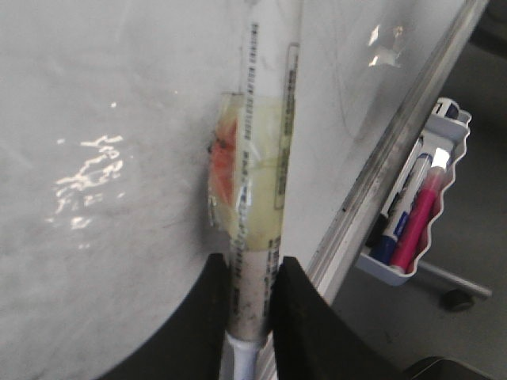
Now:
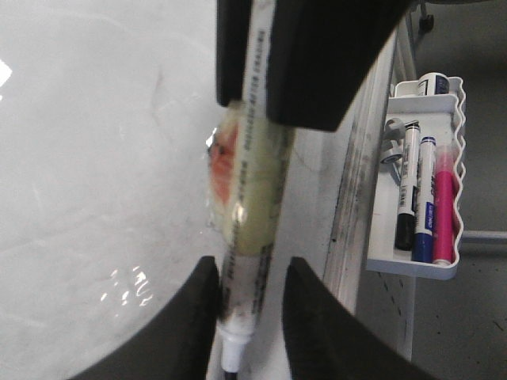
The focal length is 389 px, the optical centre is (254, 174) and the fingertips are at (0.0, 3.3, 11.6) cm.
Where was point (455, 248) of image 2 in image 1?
[415, 262]
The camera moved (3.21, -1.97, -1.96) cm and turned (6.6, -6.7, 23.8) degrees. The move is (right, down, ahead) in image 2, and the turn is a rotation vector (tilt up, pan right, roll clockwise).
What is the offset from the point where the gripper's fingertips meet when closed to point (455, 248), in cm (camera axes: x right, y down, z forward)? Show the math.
Match in image 1: (415, 262)
Lens distortion: small
Without the rotation = (415, 262) rotated by (-6.6, 6.7, -23.8) degrees = (509, 227)
Disparity in x = 509 − 455 = 54 px
Pixels from centre = 509 − 254 = 255 px
Depth = (focal length × move right − pixels from centre × move ahead) / disparity = (389 × 3.21 − 255 × (-1.96)) / 54 = (1248.69 − (-499.8)) / 54 = 1748.49 / 54 = 32.4 cm
Right of the camera ≈ 16.6 cm
Down from the camera ≈ 6.1 cm
From the fingertips = (right, down, depth) − fingertips = (16.6, 6.1, 32.4) − (0.0, 3.3, 11.6) = (16.6, 2.8, 20.8) cm
Between the fingers? no
